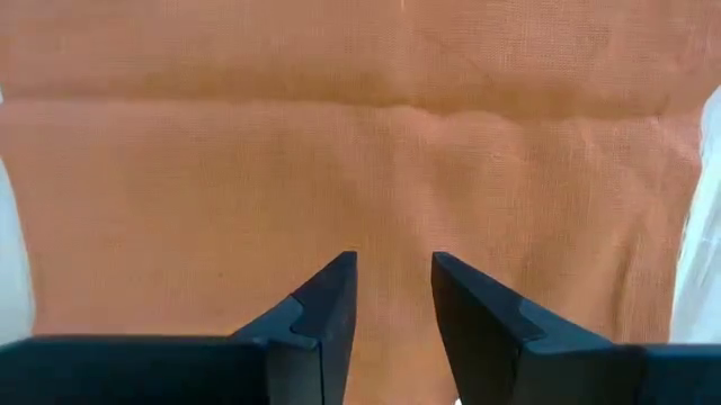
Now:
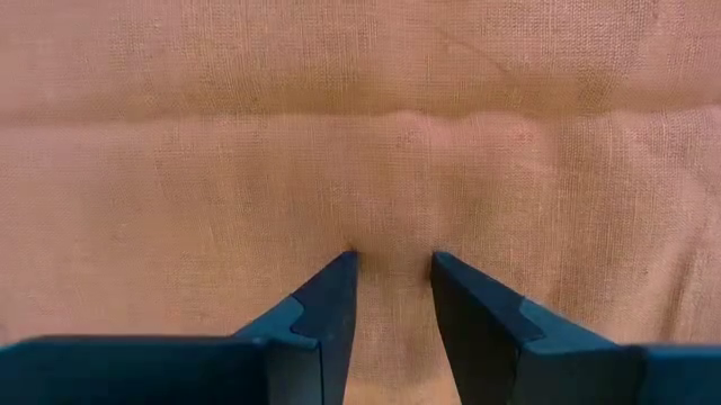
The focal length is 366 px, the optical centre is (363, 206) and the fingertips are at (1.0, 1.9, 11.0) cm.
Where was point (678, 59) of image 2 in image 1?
[626, 77]
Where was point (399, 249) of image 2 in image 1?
[396, 227]
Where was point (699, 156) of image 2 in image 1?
[640, 157]
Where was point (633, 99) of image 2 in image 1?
[589, 107]
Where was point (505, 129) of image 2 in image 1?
[487, 126]
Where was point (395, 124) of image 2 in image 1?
[398, 116]
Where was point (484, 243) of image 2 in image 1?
[468, 224]
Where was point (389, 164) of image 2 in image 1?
[390, 150]
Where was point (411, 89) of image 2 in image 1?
[412, 87]
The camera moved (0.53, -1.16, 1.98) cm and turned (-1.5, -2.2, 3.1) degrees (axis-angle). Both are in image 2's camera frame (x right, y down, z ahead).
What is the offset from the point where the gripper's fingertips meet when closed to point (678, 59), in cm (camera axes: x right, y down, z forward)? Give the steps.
Same point in image 1: (626, 77)
Lens distortion: small
Without the rotation = (626, 77) rotated by (1.5, 2.2, -3.1) degrees = (643, 47)
Disparity in x = 643 - 678 = -35 px
Pixels from centre = 643 - 363 = 280 px
Depth = (focal length × move right - pixels from centre × move ahead) / disparity = (366 × 0.53 - 280 × 1.98) / (-35) = (193.98 - 554.4) / (-35) = -360.42 / (-35) = 10.3 cm
Right of the camera = (x - centre x) × depth / focal length = (678 - 363) × 10.3 / 366 = 8.9 cm
Down from the camera = (y - centre y) × depth / focal length = (59 - 206) × 10.3 / 366 = -4.1 cm
Offset = (right, down, depth) - fingertips = (8.9, -4.1, 10.3) - (1.0, 1.9, 11.0) = (7.9, -6.0, -0.7) cm
Is that point where the fingertips would close? no
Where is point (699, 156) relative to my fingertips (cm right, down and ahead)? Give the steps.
Same point in image 1: (640, 157)
Lens distortion: small
Without the rotation = (640, 157) rotated by (1.5, 2.2, -3.1) degrees = (661, 130)
Disparity in x = 661 - 699 = -38 px
Pixels from centre = 661 - 363 = 298 px
Depth = (focal length × move right - pixels from centre × move ahead) / disparity = (366 × 0.53 - 298 × 1.98) / (-38) = (193.98 - 590.04) / (-38) = -396.06 / (-38) = 10.4 cm
Right of the camera ≈ 9.7 cm
Down from the camera ≈ -1.4 cm
Offset = (right, down, depth) - fingertips = (9.7, -1.4, 10.4) - (1.0, 1.9, 11.0) = (8.7, -3.3, -0.6) cm
Is that point where the fingertips would close? no
